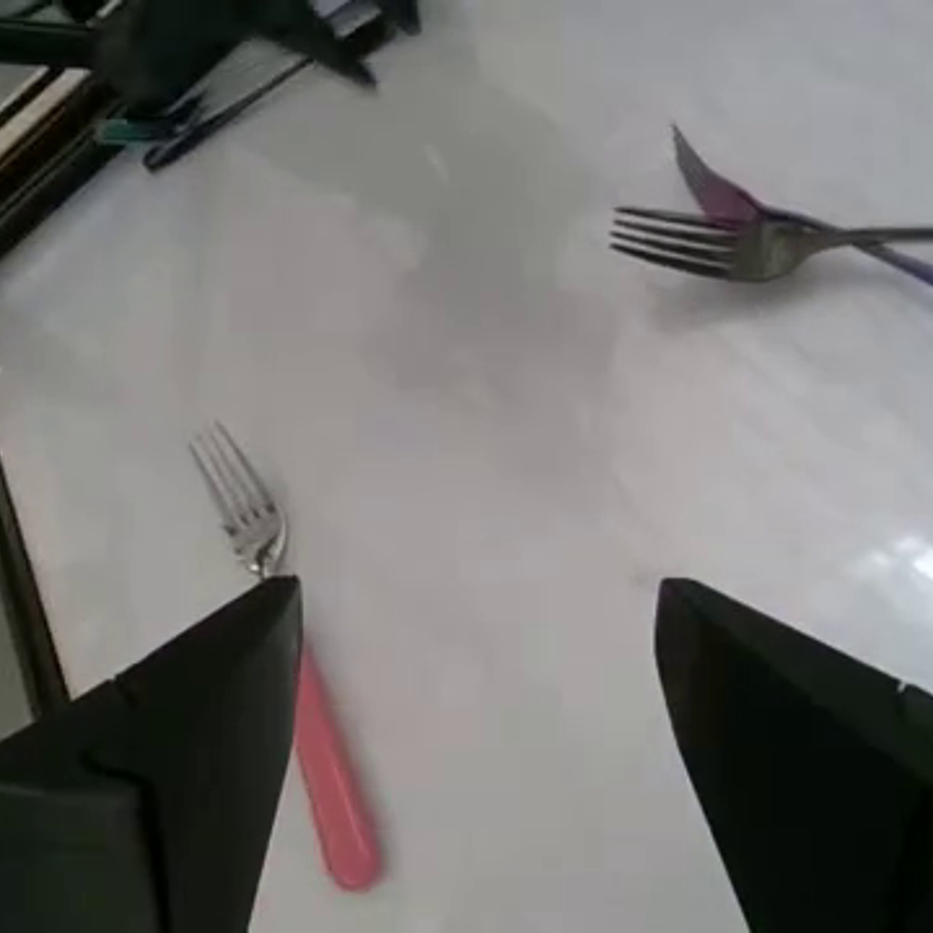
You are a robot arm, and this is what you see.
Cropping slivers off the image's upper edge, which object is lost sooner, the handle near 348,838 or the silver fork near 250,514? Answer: the silver fork
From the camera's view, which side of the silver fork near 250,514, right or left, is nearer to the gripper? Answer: right
